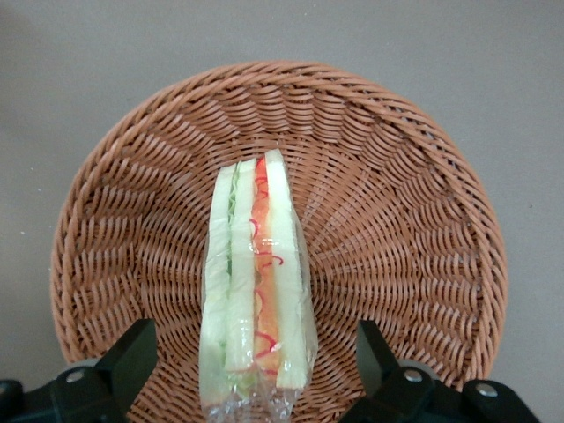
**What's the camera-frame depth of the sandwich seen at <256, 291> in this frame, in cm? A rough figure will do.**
17 cm

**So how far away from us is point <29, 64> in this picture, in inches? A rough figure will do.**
10 in

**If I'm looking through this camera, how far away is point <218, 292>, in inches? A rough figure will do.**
7 in

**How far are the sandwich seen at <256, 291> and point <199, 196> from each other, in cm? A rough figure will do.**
12 cm

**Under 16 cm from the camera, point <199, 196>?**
No

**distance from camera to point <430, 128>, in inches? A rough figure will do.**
8 in

